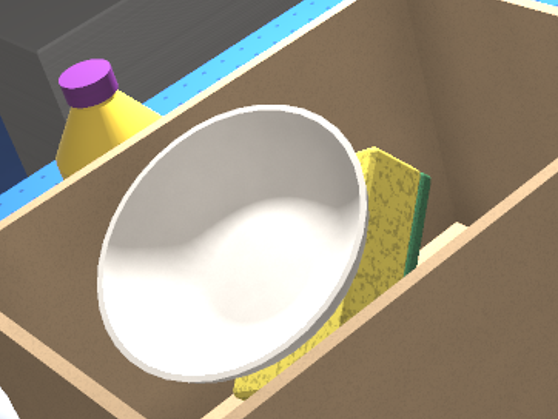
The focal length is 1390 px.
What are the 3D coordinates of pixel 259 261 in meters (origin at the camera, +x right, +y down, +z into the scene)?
(-0.009, 0.023, 0.623)

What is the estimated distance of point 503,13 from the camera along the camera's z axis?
2.264 feet

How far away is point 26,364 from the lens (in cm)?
56.7

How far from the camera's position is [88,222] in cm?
66.2

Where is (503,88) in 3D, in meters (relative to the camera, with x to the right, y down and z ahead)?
(0.117, -0.063, 0.723)

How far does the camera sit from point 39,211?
2.108 feet

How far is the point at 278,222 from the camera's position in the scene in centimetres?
62.9

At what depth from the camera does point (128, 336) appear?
1.996 ft

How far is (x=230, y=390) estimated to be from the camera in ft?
2.477

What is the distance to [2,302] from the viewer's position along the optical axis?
0.645 m

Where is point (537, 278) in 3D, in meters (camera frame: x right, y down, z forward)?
(0.107, 0.028, 0.572)

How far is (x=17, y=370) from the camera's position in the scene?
586 mm
